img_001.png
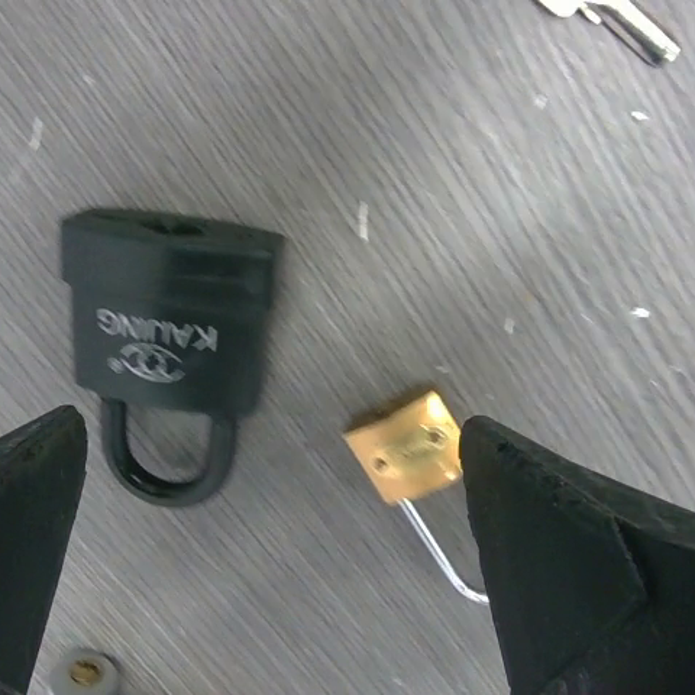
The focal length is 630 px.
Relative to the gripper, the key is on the right.
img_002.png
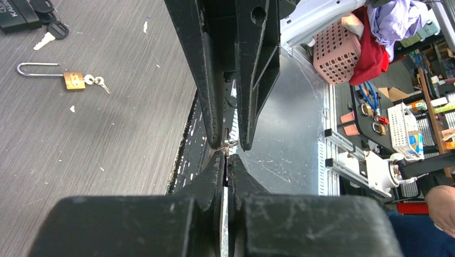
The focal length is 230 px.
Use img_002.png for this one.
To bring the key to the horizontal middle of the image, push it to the right.
